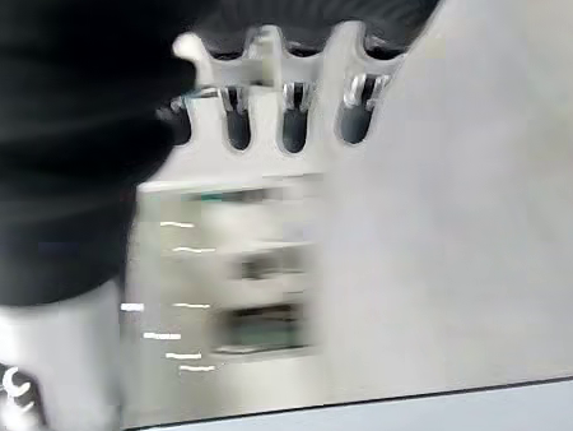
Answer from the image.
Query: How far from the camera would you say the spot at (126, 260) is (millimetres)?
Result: 76
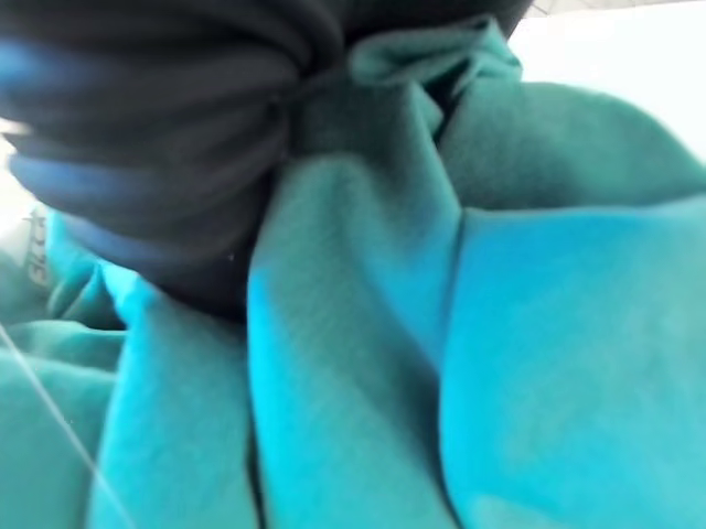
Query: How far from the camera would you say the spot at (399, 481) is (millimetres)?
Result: 57
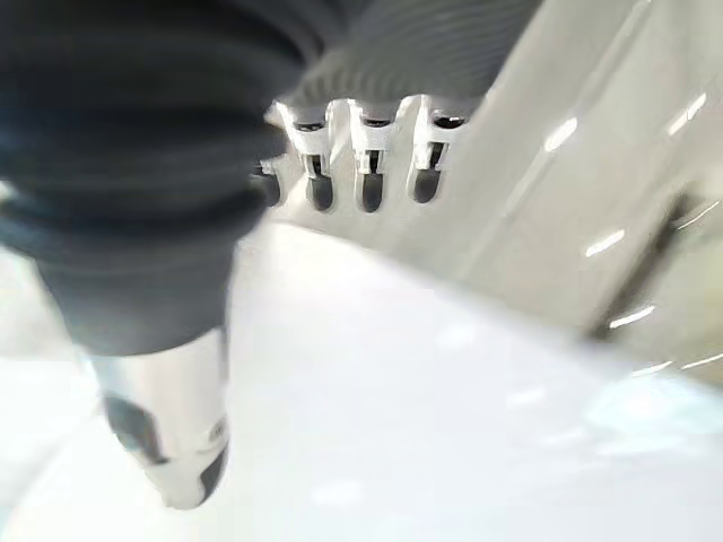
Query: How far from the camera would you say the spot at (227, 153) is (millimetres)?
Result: 53
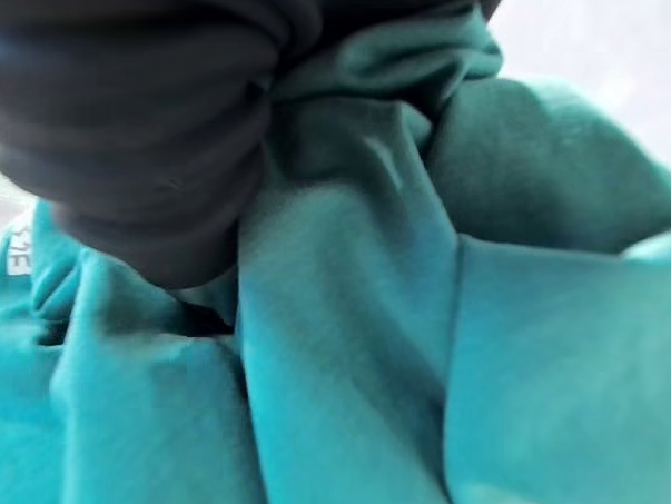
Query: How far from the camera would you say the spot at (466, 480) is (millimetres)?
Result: 65
